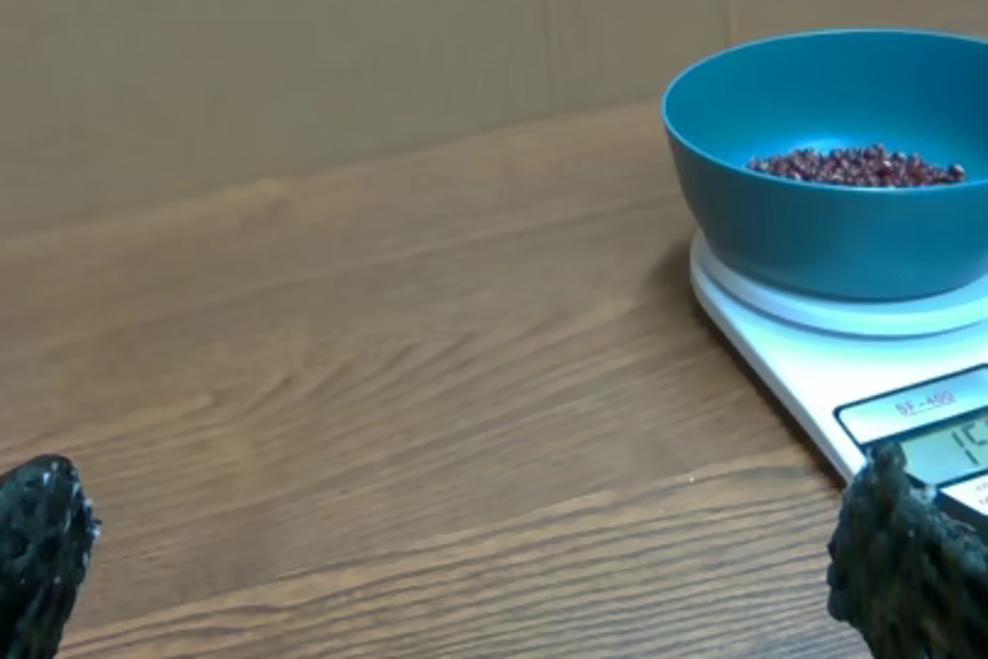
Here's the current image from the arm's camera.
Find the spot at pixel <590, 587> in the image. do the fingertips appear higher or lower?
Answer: higher
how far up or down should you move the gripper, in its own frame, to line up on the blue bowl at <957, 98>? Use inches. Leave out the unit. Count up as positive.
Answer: -1.6
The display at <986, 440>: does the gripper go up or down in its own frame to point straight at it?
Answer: down
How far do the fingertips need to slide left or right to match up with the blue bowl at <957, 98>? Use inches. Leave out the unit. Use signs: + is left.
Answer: -9.1
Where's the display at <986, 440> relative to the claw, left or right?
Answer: right
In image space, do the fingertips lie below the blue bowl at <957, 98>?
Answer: yes
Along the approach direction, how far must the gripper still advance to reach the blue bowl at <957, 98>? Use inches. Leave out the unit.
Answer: 11.6
